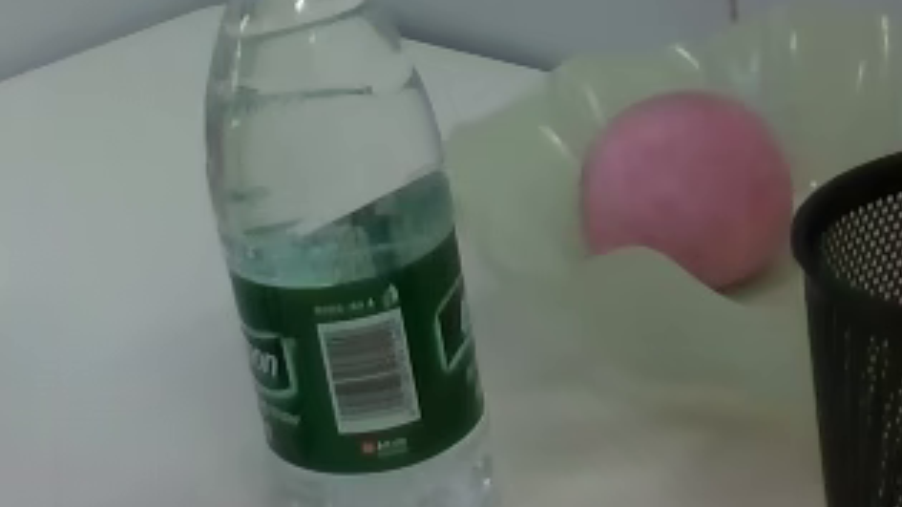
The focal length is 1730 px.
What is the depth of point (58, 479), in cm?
52.6
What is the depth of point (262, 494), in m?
0.50
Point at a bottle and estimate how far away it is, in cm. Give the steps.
Pixel: (325, 144)
Edge pixels: (222, 234), (446, 189)
Span in pixels = √((446 − 222)² + (234 − 189)²) = 228 px
Physical span ≈ 5.7 cm
Distance from the camera = focal length × physical span / span in pixels = 1730 × 5.7 / 228 = 43.2 cm
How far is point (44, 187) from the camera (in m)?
0.77
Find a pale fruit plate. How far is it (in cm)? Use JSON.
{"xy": [854, 87], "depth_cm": 57.9}
